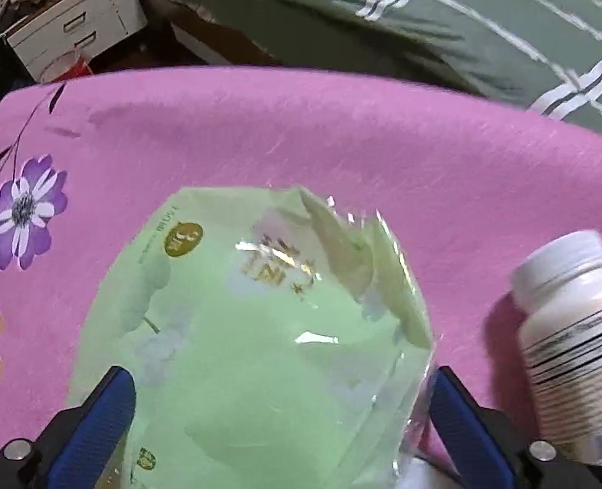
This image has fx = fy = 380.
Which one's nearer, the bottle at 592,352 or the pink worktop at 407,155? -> The bottle
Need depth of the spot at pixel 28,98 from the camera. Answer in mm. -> 191 mm
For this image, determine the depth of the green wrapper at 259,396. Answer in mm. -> 91 mm
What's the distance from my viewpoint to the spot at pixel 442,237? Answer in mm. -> 130 mm
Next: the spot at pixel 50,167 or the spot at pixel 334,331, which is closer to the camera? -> The spot at pixel 334,331
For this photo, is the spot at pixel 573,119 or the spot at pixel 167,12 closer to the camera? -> The spot at pixel 573,119
